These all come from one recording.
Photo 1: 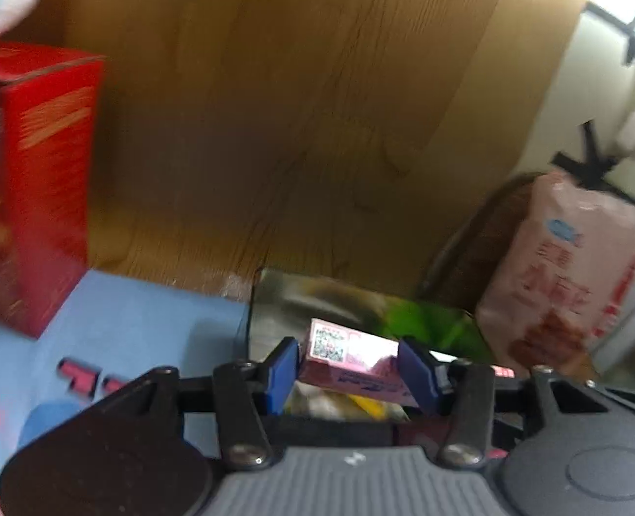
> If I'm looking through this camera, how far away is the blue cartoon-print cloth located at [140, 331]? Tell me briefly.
Roughly 28 centimeters from the viewpoint.
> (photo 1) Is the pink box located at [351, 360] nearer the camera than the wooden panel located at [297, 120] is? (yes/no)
yes
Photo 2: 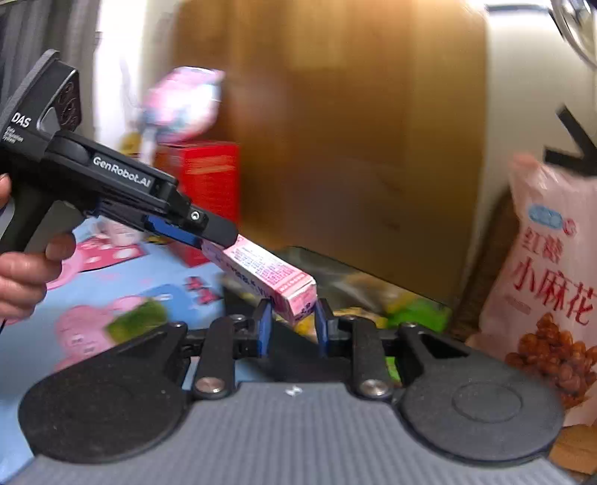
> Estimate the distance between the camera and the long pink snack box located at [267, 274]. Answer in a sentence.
I'd say 15 centimeters.
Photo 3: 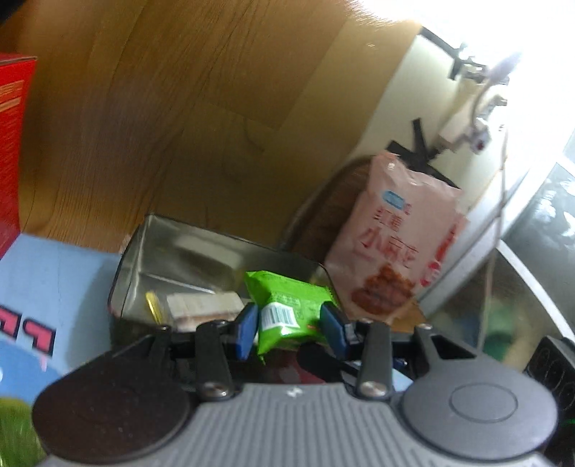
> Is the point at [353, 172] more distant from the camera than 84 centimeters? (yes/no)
no
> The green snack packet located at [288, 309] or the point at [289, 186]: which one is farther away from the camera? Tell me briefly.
Looks like the point at [289, 186].
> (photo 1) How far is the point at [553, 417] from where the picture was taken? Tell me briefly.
6 centimeters from the camera.
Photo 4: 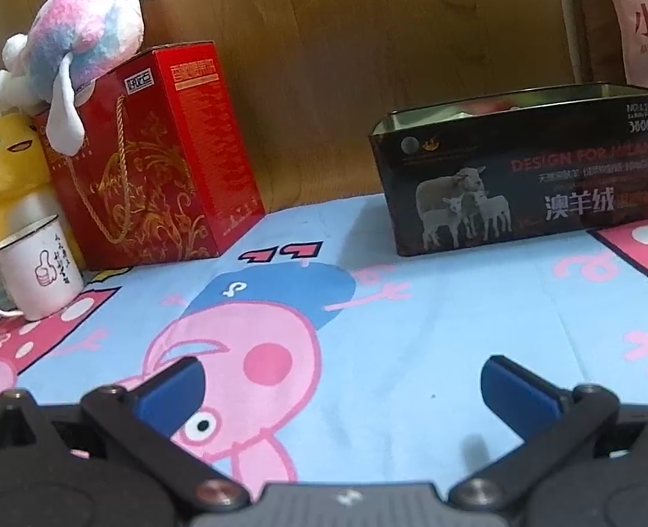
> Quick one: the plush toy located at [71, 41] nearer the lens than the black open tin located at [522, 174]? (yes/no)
no
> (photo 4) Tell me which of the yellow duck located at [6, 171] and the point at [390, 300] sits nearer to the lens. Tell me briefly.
The point at [390, 300], it seems.
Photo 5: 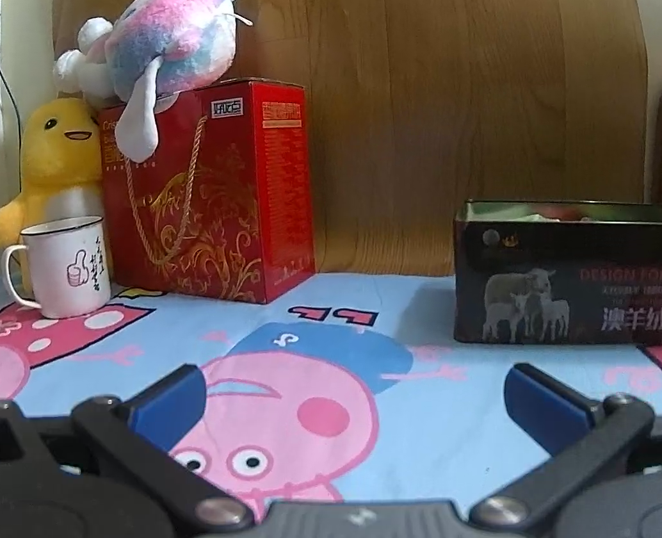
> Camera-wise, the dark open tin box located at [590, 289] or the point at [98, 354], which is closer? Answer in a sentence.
The dark open tin box located at [590, 289] is nearer.
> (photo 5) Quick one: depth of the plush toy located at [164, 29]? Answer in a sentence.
I'd say 39 centimeters.
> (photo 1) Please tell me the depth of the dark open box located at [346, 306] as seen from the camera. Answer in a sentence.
It's roughly 28 centimeters from the lens.
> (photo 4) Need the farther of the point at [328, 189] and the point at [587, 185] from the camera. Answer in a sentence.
The point at [328, 189] lies farther out.
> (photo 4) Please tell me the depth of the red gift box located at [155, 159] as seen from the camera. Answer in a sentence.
That's 38 centimeters.
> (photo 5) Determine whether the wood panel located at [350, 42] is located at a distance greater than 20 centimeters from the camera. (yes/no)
yes
